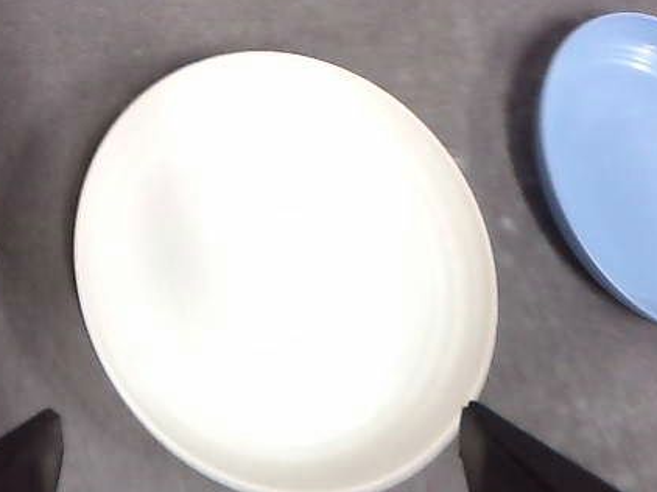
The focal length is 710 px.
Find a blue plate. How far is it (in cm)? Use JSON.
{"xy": [645, 108], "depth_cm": 44.6}
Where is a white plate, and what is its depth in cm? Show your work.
Location: (285, 267)
Edge pixels: (158, 84), (415, 470)
Size in the image = √((415 - 158)² + (470 - 84)²) = 464 px
Actual size ≈ 20.2 cm
Distance = focal length × actual size / size in the image = 710 × 20.2 / 464 = 30.9 cm
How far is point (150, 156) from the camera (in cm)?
31.3
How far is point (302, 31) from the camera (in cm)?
37.6
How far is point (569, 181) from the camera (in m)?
0.406
